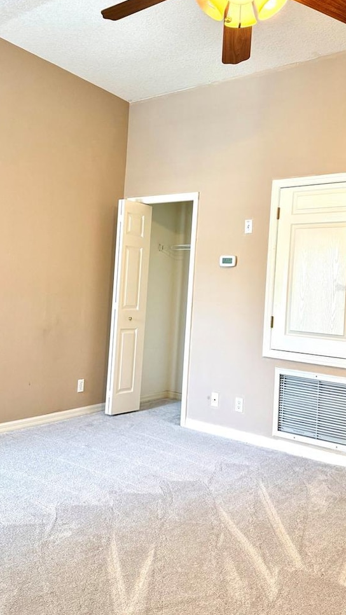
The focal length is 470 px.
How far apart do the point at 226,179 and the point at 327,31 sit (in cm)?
135

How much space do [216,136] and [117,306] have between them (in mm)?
1840

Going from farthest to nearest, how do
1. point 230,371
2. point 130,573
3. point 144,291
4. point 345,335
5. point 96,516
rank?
point 144,291 → point 230,371 → point 345,335 → point 96,516 → point 130,573

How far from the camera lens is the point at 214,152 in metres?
4.21

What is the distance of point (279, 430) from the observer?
12.4 ft

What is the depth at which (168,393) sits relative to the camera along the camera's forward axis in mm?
5651

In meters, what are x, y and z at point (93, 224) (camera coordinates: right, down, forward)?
(-0.78, -0.81, 4.52)

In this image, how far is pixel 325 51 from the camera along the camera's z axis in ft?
11.5

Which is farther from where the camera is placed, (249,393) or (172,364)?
(172,364)

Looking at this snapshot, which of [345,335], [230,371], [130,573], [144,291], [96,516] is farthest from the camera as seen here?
[144,291]

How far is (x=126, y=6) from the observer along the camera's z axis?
222 centimetres

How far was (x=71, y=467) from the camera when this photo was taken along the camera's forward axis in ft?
10.3

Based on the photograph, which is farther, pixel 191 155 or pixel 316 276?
pixel 191 155

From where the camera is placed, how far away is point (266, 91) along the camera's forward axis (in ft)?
12.8

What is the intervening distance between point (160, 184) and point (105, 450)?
2.55m

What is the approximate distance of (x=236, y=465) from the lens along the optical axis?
3.37 m

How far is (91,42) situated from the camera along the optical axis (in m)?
3.56

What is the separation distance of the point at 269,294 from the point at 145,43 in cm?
220

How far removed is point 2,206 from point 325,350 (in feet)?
9.06

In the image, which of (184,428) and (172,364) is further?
(172,364)

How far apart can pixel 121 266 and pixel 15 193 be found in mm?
1208

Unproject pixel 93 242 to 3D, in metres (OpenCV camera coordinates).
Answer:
(-0.78, -0.64, 4.54)

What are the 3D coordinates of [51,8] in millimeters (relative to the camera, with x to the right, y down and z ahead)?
(-842, -2066, 3131)
